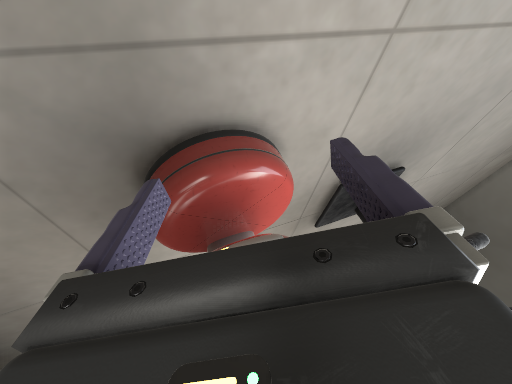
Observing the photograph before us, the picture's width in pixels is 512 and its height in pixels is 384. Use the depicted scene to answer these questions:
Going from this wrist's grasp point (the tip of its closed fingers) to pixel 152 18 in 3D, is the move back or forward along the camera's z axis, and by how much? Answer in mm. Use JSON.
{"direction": "forward", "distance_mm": 252}

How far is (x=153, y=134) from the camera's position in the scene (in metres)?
0.58

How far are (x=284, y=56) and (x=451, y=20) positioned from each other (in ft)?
1.72

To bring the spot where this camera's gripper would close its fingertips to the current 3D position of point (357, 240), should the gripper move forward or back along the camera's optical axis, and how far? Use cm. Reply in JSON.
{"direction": "back", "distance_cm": 9.2}

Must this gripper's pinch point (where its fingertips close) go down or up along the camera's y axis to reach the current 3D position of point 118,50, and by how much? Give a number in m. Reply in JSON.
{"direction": "up", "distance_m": 0.245}

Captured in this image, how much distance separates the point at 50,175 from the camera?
56.4 centimetres

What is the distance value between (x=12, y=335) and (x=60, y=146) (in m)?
1.33

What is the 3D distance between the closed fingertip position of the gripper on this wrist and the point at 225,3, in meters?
0.44

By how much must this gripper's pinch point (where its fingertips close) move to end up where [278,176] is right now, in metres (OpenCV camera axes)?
(0.070, -0.031, 0.496)

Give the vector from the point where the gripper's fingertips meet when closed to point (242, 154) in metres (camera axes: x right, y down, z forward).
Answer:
(-0.027, -0.082, 0.434)

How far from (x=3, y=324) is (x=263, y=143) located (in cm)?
144.3

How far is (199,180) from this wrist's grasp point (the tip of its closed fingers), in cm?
42.0

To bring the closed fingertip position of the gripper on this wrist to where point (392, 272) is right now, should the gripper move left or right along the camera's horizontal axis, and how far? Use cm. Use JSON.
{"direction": "right", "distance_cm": 3.7}

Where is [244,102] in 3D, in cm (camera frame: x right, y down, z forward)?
(-3.0, -23.6, 61.0)

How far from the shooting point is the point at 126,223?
4.52 inches

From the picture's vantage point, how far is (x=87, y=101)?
467mm

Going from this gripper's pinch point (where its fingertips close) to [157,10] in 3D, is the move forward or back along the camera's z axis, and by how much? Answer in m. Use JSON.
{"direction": "forward", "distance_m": 0.246}

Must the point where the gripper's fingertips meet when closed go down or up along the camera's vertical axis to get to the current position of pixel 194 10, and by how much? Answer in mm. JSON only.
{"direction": "up", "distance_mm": 315}

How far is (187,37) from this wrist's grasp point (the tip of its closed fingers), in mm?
429

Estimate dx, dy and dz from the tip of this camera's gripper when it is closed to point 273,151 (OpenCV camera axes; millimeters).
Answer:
(58, -106, 527)
